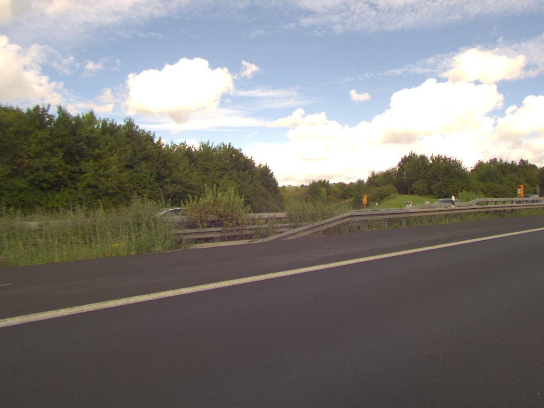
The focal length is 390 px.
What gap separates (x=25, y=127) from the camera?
39.7 meters

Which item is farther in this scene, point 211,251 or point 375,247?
point 375,247

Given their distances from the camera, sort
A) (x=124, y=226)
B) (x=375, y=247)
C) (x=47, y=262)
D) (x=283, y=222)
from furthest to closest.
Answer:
(x=283, y=222)
(x=124, y=226)
(x=375, y=247)
(x=47, y=262)

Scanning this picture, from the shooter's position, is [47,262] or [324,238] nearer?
[47,262]

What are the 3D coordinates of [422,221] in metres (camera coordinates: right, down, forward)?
(7.10, 0.77, 18.25)

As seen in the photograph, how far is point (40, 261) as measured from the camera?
28.5 feet

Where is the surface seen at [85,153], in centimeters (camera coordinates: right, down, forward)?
(-2030, -526, 4203)

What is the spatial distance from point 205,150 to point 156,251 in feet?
173

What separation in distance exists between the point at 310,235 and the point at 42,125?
38.9 m

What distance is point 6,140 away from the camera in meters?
36.8

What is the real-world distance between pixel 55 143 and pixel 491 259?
4190 cm

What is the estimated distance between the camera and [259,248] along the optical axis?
967 centimetres

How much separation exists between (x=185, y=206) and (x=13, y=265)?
6.18m

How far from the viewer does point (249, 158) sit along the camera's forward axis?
68.5 meters

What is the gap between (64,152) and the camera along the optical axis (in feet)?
135

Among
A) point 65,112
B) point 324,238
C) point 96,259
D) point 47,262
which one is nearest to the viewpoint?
point 96,259

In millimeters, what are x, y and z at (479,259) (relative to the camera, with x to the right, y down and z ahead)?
(4437, 1147, 8311)

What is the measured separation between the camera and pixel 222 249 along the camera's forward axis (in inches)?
374

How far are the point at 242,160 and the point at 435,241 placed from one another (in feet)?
177

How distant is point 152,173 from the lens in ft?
157

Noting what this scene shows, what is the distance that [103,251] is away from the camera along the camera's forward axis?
9360 millimetres

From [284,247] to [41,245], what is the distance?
561 centimetres

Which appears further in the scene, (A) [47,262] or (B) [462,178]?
(B) [462,178]
